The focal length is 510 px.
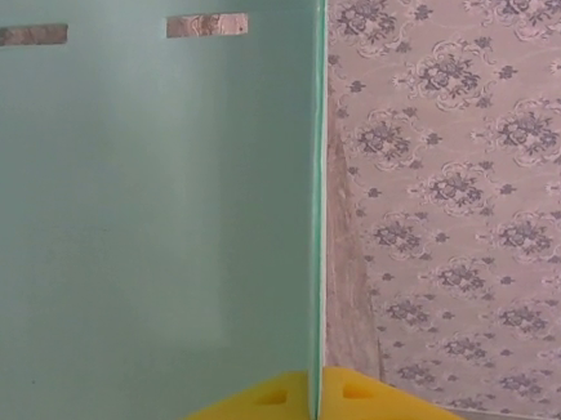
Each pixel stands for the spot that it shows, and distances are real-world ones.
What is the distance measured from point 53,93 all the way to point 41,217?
0.108ft

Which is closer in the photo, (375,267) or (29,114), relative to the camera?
(29,114)

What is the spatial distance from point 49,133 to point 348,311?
38.5cm

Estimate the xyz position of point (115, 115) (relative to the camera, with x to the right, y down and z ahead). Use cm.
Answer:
(-4.4, -2.5, 13.6)

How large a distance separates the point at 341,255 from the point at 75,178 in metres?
0.35

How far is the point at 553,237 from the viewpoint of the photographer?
485mm

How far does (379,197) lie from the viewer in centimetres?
52.0

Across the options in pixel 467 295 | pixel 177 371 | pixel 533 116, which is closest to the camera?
pixel 177 371

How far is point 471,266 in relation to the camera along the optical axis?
534mm

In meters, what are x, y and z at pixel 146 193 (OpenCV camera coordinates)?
(-0.035, -0.004, 0.135)

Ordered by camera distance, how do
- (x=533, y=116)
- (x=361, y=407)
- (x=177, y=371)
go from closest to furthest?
(x=361, y=407) < (x=177, y=371) < (x=533, y=116)

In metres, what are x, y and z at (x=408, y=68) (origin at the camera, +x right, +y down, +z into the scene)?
(0.112, -0.124, 0.435)

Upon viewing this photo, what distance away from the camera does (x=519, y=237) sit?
1.630 feet

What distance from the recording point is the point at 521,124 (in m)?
0.43

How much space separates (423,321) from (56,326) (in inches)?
20.91

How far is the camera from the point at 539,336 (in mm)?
562

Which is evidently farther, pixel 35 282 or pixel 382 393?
pixel 35 282

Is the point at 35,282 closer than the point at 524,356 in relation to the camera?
Yes

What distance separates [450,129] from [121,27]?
37.6 cm

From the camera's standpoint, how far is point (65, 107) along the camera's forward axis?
0.14m

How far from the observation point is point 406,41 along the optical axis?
1.386 feet

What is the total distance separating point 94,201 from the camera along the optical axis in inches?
5.32
